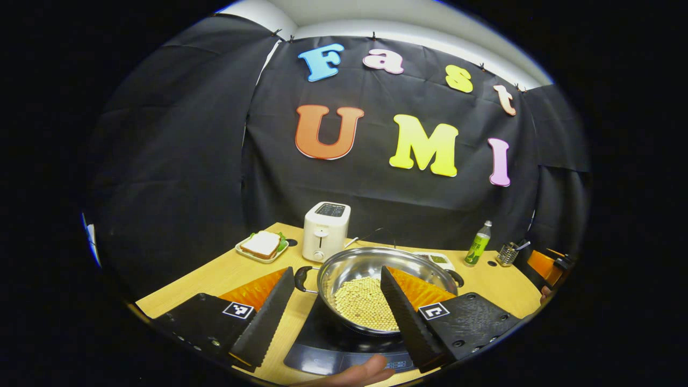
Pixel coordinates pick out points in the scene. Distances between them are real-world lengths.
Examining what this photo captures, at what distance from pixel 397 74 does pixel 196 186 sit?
44.84 inches

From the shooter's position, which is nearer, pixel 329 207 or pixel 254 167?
pixel 329 207

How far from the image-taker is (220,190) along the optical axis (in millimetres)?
655

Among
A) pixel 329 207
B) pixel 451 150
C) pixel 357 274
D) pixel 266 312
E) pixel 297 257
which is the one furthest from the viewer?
pixel 451 150

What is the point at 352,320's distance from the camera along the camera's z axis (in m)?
0.216

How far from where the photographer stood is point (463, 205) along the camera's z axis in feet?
2.244

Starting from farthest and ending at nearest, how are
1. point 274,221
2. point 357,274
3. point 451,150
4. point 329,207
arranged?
point 274,221
point 451,150
point 329,207
point 357,274

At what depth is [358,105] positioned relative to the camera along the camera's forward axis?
712 mm

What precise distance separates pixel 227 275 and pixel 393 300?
1.407 feet

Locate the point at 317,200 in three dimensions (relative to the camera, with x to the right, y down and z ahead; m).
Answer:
(-0.120, 0.024, 0.794)

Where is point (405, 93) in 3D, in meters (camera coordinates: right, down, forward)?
(0.310, -0.579, 0.671)

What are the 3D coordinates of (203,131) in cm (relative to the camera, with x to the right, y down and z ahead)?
(-61.1, -32.0, 51.4)

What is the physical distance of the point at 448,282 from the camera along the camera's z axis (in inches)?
10.18

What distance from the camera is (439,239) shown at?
72.5cm

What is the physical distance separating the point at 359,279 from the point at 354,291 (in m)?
0.044

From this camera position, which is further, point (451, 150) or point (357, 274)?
point (451, 150)

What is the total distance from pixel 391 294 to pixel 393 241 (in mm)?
718

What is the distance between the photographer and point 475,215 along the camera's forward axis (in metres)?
0.676

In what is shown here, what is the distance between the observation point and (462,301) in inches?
2.39

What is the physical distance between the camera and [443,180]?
70.2cm

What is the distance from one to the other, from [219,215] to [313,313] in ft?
2.275

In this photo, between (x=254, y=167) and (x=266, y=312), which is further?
(x=254, y=167)

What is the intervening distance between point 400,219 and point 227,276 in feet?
2.362
